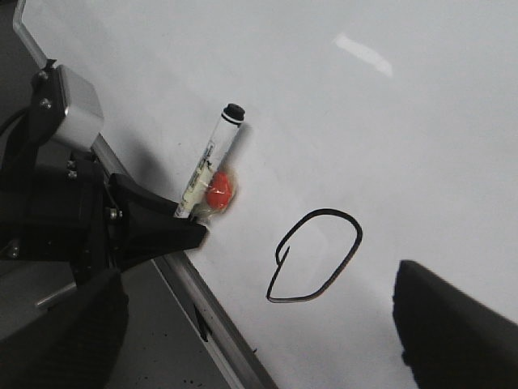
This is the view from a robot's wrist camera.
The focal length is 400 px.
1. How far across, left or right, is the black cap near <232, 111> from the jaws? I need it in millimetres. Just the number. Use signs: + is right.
-18
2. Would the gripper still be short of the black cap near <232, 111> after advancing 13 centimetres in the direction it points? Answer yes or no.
yes
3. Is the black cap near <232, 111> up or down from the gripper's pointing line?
up
